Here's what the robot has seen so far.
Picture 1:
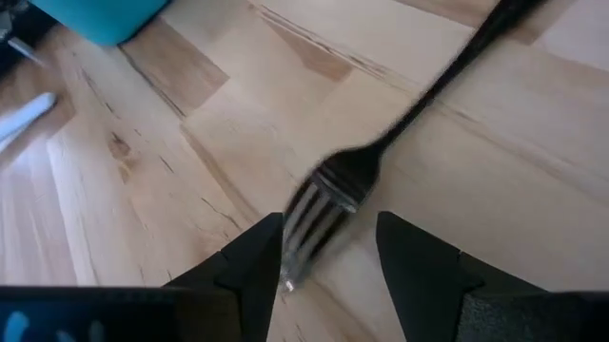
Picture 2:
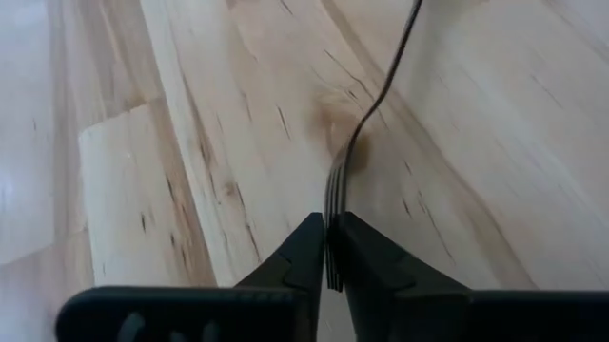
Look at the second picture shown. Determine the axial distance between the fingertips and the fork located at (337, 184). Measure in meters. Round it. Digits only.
0.01
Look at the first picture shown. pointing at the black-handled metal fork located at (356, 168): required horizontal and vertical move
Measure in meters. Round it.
0.01 right / 0.02 up
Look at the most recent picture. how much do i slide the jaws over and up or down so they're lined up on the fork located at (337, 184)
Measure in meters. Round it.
0.00 right / 0.01 up
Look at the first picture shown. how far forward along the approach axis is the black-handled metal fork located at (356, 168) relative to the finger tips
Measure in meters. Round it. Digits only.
0.01
